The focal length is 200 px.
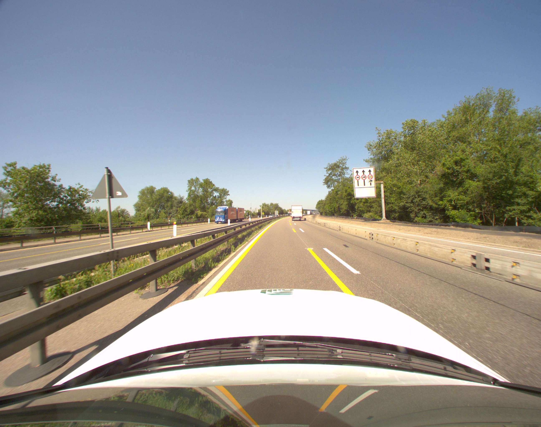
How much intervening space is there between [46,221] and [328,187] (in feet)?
174

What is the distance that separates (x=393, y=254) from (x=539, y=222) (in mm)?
13973

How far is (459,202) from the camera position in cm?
1682

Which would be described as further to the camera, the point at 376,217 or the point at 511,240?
the point at 376,217

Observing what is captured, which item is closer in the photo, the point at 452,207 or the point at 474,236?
the point at 474,236

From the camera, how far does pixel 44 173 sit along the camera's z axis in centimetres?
2057

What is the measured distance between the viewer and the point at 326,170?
5376 centimetres

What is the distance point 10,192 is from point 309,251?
29.7m

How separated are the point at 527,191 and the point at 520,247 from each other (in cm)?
1149

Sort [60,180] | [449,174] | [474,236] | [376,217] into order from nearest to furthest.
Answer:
1. [474,236]
2. [449,174]
3. [60,180]
4. [376,217]

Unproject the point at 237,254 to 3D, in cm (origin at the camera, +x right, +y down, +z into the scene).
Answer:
(-145, 165, 805)

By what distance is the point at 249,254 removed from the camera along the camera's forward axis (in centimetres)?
787

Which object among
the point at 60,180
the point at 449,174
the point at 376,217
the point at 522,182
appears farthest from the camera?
the point at 376,217

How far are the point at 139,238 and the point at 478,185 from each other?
30014mm

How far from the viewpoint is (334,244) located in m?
10.2

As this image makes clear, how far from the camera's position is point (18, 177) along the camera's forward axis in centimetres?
2023

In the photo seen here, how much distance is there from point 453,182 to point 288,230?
593 inches

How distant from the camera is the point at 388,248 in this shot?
28.8ft

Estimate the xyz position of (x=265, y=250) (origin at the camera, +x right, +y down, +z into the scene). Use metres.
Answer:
(-0.39, 1.63, 8.76)

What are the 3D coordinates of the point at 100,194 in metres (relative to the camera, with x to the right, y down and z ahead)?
(-4.33, -0.44, 5.05)

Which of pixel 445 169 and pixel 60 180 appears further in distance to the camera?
pixel 60 180

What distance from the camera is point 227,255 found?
25.0ft

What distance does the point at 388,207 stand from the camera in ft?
94.2
